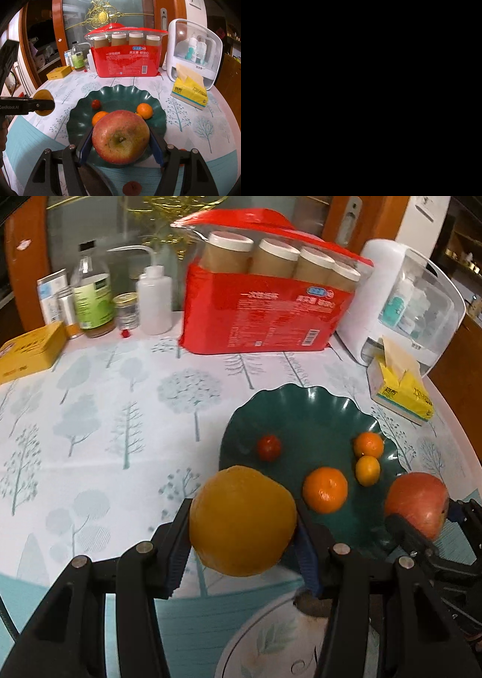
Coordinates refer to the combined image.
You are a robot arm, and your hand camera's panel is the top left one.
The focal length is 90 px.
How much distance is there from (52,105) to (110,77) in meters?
0.307

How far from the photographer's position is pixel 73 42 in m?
0.399

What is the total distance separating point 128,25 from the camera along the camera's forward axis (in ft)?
1.278

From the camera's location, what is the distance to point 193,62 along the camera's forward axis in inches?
9.58

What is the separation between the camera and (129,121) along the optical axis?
0.092 metres

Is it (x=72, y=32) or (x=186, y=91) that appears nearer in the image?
(x=186, y=91)

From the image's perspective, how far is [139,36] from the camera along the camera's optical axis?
26.6 centimetres

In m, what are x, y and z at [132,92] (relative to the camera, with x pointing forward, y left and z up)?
(0.281, -0.035, 0.033)

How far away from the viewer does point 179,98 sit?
266mm

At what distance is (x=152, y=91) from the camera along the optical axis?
30.9 cm

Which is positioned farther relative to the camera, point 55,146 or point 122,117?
point 55,146

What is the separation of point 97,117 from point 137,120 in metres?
0.113

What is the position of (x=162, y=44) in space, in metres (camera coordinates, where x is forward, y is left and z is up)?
(0.382, -0.223, 0.314)

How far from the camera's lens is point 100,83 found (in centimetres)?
37.2

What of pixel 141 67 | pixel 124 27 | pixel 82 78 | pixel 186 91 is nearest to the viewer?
pixel 186 91

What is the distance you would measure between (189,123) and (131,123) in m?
0.209

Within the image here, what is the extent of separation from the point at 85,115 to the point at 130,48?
0.275 meters
